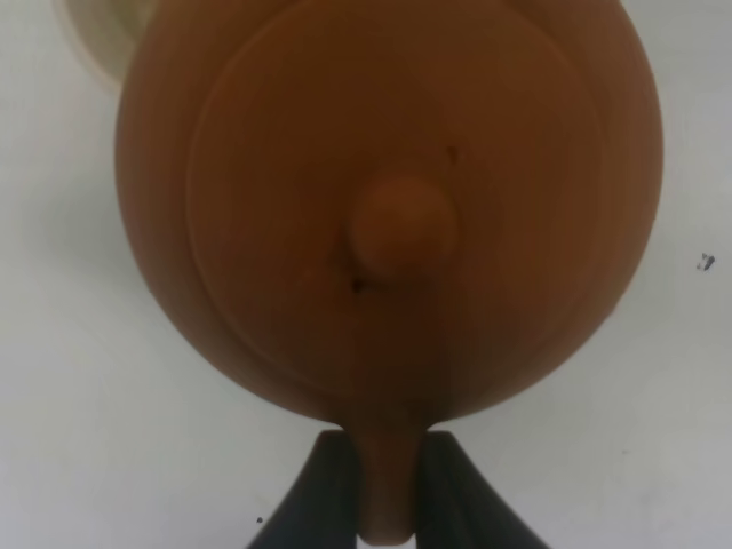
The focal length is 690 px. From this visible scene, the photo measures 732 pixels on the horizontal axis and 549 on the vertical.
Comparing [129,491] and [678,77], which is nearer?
[678,77]

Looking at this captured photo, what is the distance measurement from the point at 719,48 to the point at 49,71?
178 mm

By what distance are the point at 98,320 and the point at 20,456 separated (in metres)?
0.06

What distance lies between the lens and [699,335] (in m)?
0.20

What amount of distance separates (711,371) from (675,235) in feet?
0.14

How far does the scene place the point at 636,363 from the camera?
203 millimetres

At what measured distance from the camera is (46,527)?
0.26m

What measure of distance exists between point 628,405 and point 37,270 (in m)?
0.19

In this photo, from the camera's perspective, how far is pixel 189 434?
9.35 inches

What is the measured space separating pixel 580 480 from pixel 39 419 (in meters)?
0.18

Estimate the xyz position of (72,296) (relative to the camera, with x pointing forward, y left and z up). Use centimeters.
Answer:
(22.6, 9.4, -0.8)

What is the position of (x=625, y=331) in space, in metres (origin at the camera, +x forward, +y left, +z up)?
(0.200, -0.074, -0.017)

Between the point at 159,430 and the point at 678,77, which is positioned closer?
the point at 678,77

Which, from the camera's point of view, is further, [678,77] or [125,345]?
[125,345]

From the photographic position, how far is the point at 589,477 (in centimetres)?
22.1

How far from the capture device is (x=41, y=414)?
0.789 ft

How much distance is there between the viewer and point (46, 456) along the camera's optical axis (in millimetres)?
244

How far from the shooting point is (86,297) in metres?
0.23

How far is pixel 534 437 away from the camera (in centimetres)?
22.0

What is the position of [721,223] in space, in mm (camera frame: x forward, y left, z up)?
(183, -93, 12)

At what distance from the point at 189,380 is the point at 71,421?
4.8cm
